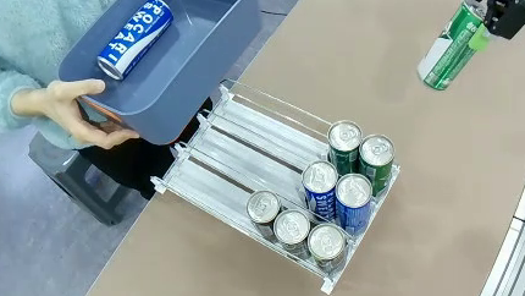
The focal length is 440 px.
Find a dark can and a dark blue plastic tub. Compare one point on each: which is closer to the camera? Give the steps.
Dark can: pixel (377, 151), depth ~ 61.9 cm
Dark blue plastic tub: pixel (158, 98), depth ~ 54.5 cm
Compare the depths: 54.5 < 61.9
Answer: dark blue plastic tub
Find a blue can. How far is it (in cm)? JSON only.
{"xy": [148, 25], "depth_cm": 64.7}
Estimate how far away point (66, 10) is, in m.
0.62
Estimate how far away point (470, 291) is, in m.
0.65
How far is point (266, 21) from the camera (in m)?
2.12
